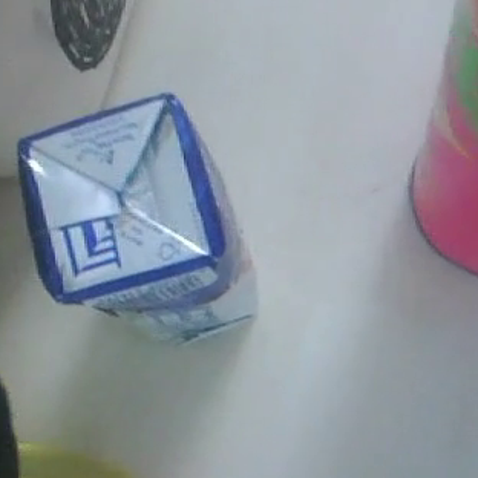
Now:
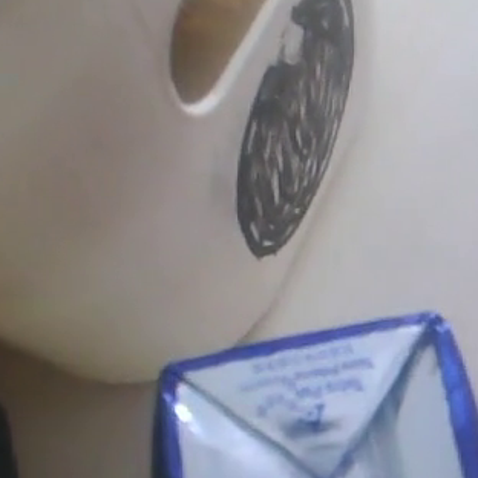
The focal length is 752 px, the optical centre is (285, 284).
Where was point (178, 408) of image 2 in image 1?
[31, 162]
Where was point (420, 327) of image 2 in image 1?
[161, 101]
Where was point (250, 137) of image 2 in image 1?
out of view
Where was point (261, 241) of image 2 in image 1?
[81, 57]
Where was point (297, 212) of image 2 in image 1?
[108, 32]
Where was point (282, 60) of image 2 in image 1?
out of view
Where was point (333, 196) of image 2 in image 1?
[139, 16]
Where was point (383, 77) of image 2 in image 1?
out of view
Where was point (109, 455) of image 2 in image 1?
out of view
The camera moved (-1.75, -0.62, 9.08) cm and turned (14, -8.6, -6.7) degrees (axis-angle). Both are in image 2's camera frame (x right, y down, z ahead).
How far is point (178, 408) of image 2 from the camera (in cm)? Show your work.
In image 1: (31, 162)
Lens distortion: small
With the camera's turn undone = (31, 162) rotated by (-14, 8.6, 6.7) degrees = (159, 327)
Disparity in y = 327 - 408 = -81 px
Pixels from centre = 327 - 284 = 43 px
Depth = (focal length * move down - pixels from centre * move ahead) / disparity = (752 * (-0.62) - 43 * 9.08) / (-81) = (-466.24 - 390.44) / (-81) = -856.68 / (-81) = 10.6 cm
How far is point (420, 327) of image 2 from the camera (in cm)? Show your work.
In image 1: (161, 101)
Lens distortion: small
With the camera's turn undone = (161, 101) rotated by (-14, 8.6, 6.7) degrees = (288, 283)
Disparity in x = 288 - 420 = -132 px
Pixels from centre = 288 - 285 = 3 px
Depth = (focal length * move right - pixels from centre * move ahead) / disparity = (752 * (-1.75) - 3 * 9.08) / (-132) = (-1316 - 27.24) / (-132) = -1343.24 / (-132) = 10.2 cm
